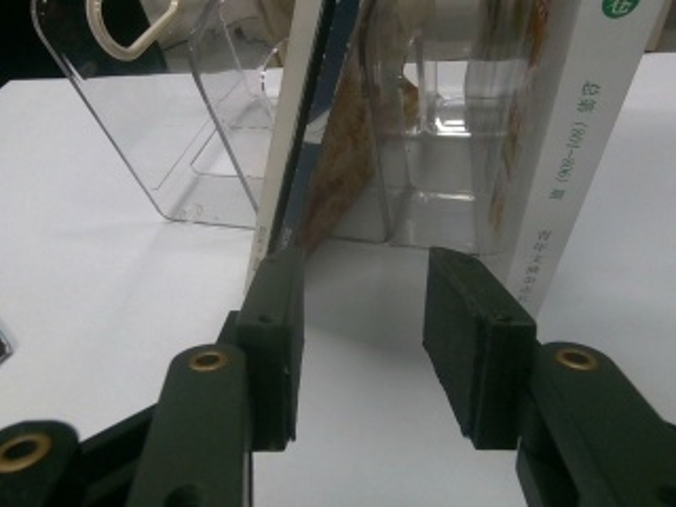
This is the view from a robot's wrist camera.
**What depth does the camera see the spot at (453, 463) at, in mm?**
184

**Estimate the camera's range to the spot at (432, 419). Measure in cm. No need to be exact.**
20

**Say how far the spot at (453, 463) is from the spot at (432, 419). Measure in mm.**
19

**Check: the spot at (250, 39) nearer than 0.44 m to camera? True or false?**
True.

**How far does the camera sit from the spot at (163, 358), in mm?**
242

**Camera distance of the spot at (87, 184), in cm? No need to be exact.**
36

